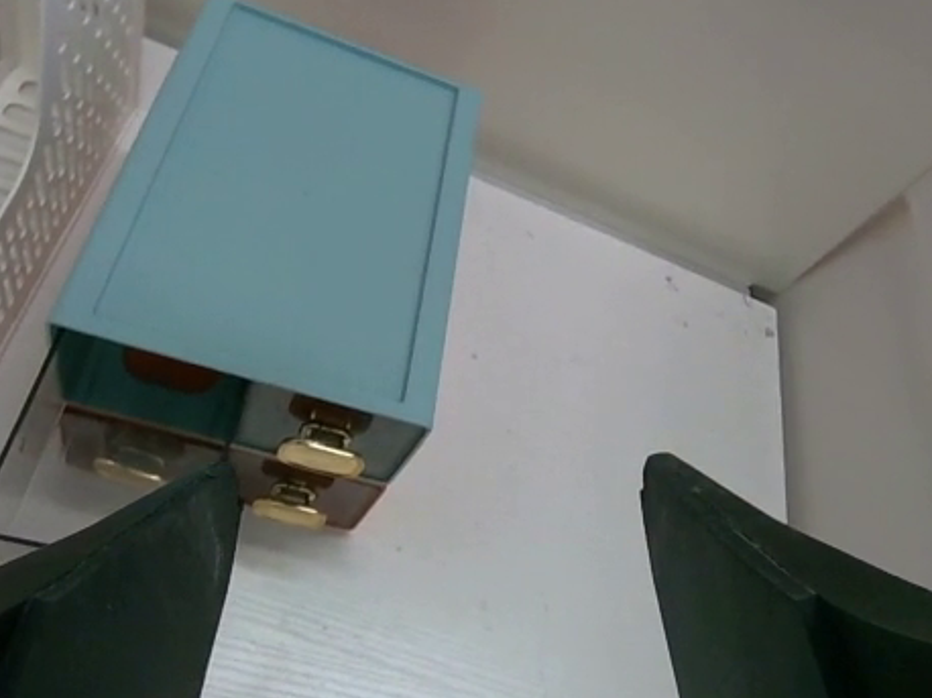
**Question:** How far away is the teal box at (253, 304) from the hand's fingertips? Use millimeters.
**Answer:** From the fingertips, the distance to the teal box comes to 227 mm.

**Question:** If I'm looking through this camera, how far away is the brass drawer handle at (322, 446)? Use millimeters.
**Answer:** The camera is separated from the brass drawer handle at (322, 446) by 358 mm.

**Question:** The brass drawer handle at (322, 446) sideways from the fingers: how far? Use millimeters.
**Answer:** The lateral move that lines the hand up with the brass drawer handle at (322, 446) is 59 mm to the left.

